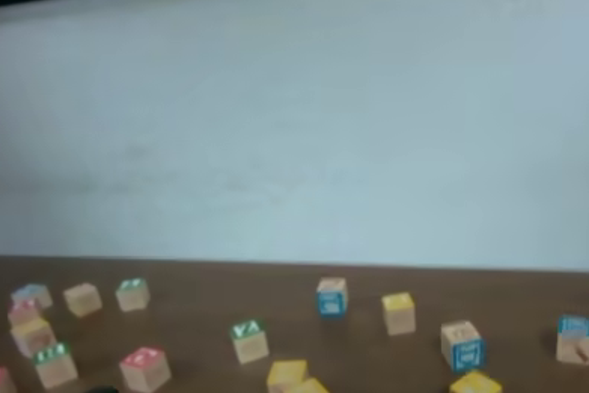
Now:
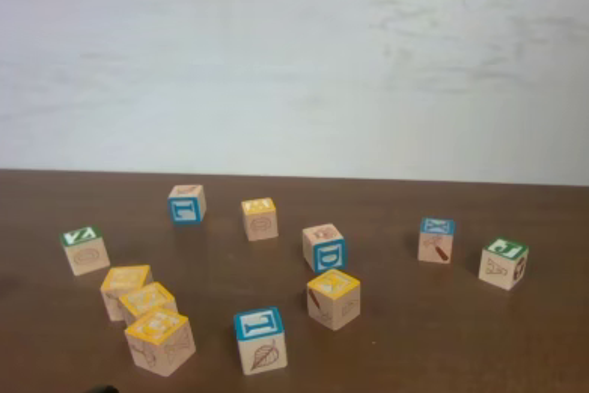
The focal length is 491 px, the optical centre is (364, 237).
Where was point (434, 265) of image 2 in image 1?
[574, 366]
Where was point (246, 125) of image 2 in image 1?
[382, 221]
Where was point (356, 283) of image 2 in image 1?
[498, 389]
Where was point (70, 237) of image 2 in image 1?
[238, 330]
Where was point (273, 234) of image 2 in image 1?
[411, 328]
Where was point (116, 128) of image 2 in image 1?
[271, 225]
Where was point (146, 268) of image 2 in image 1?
[304, 363]
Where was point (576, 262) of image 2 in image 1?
out of view
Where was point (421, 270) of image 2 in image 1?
[560, 370]
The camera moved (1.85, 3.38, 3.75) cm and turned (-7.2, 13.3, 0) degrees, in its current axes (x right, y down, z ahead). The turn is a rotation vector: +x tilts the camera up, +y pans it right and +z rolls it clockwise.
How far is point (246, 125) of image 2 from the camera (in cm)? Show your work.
In image 1: (382, 221)
Lens distortion: small
Without the rotation = (382, 221) rotated by (7.2, -13.3, 0) degrees = (266, 157)
Parallax in y = 157 − 125 = 32 px
Pixels from centre = 157 − 237 = -80 px
Depth = (focal length × move down − pixels from centre × move ahead) / parallax = (491 × 3.38 − (-80) × 3.75) / 32 = (1659.58 − (-300)) / 32 = 1959.58 / 32 = 61.2 cm
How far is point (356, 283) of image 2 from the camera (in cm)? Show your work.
In image 1: (498, 389)
Lens distortion: small
Without the rotation = (498, 389) rotated by (7.2, -13.3, 0) degrees = (379, 319)
Parallax in y = 319 − 283 = 36 px
Pixels from centre = 319 − 237 = 82 px
Depth = (focal length × move down − pixels from centre × move ahead) / parallax = (491 × 3.38 − 82 × 3.75) / 36 = (1659.58 − 307.5) / 36 = 1352.08 / 36 = 37.6 cm
